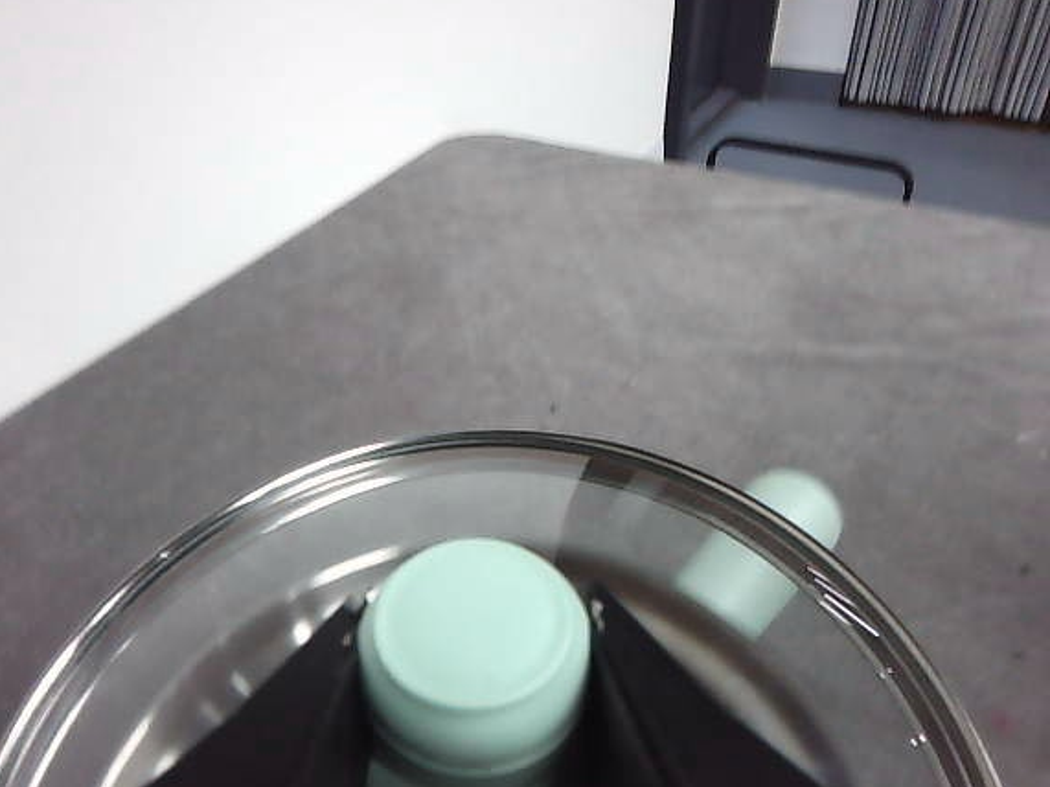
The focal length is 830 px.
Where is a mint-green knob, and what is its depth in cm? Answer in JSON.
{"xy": [475, 627], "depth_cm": 10.8}
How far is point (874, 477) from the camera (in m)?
0.438
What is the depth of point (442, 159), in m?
0.783
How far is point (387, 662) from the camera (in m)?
0.104
